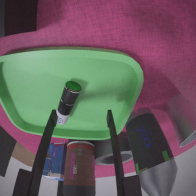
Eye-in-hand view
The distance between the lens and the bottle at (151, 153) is 10.8cm.
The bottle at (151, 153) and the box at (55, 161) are 20.1cm apart.
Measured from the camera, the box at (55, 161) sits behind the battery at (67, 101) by 6.8cm.
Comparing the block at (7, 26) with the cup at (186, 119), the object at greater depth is the cup.
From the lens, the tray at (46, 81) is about 12.3cm away.
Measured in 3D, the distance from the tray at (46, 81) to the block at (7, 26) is 9.0cm.
